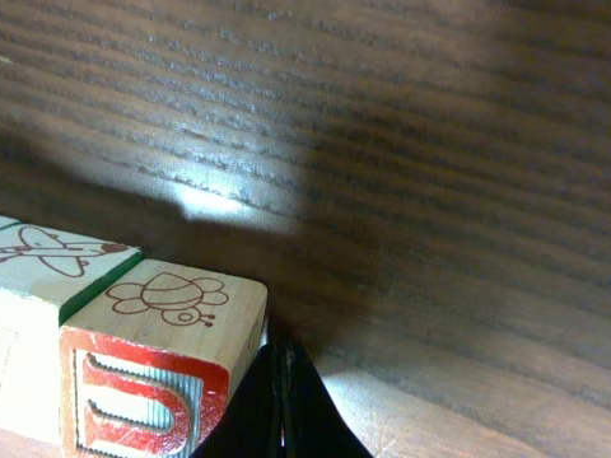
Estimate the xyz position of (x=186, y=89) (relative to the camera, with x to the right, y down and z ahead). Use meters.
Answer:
(-0.024, -0.028, 0.080)

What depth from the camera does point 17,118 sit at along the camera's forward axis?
85 mm

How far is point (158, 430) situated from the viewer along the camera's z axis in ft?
0.24

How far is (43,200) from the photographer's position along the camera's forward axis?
0.09 meters

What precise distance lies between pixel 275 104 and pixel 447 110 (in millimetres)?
32

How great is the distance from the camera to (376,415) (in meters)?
0.10

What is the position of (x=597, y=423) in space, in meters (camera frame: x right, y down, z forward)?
(0.063, 0.042, 0.094)

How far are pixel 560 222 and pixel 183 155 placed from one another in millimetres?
74

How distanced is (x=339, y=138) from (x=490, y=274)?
4.1 centimetres

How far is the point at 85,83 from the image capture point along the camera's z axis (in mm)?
81

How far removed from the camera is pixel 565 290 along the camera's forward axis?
0.09 m

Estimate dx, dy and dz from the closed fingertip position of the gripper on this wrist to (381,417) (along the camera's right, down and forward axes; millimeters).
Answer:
(26, 10, 4)

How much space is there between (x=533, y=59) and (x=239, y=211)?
0.06 meters

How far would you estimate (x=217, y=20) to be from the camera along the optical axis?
0.08m

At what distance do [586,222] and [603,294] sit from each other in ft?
0.05

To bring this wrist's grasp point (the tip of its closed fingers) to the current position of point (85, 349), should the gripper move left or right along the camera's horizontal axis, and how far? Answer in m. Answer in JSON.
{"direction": "left", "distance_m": 0.030}

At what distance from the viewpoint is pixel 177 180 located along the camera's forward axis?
86mm

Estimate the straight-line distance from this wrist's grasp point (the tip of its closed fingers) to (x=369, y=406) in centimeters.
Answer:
2.4

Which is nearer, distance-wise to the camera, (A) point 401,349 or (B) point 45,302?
(B) point 45,302

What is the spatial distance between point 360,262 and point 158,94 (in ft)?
0.18

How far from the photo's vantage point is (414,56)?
0.07m

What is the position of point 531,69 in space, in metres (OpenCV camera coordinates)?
(0.039, -0.028, 0.074)

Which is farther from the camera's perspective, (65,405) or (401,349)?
(401,349)
